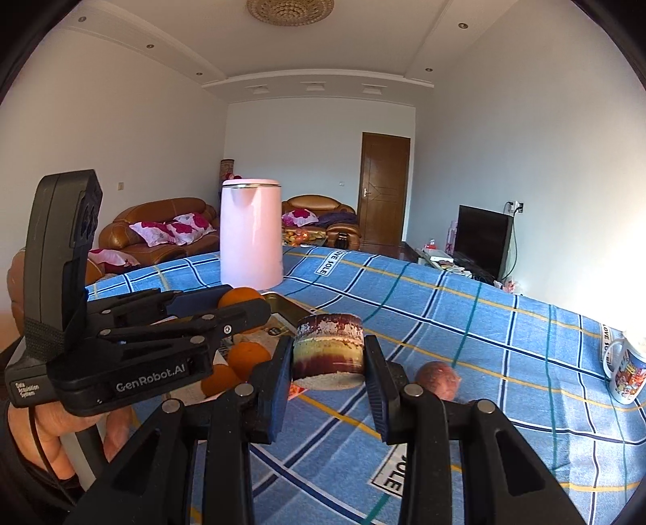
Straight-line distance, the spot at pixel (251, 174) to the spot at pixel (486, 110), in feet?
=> 12.7 feet
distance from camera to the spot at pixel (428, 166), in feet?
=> 10.5 feet
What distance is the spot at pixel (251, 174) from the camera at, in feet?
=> 13.6 feet
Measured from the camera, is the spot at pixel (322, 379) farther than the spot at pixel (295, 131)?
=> no
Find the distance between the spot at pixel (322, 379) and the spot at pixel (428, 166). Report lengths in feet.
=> 12.7 feet
